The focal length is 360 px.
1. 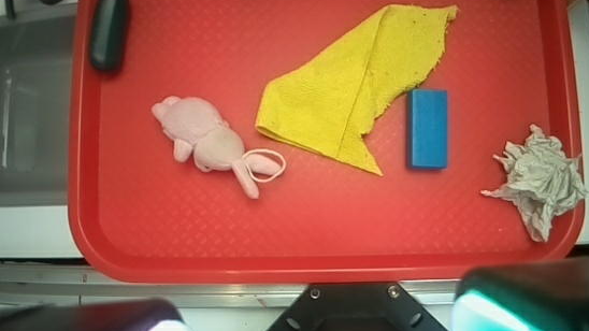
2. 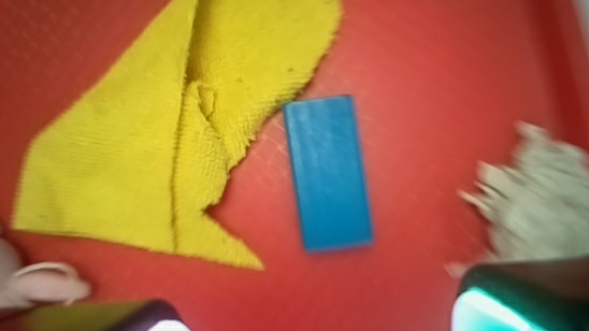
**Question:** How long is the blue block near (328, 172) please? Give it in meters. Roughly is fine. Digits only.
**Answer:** 0.06

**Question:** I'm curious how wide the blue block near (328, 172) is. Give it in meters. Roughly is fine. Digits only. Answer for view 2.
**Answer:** 0.03

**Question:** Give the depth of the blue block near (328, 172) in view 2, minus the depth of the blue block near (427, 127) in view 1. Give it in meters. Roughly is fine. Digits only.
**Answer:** -0.13

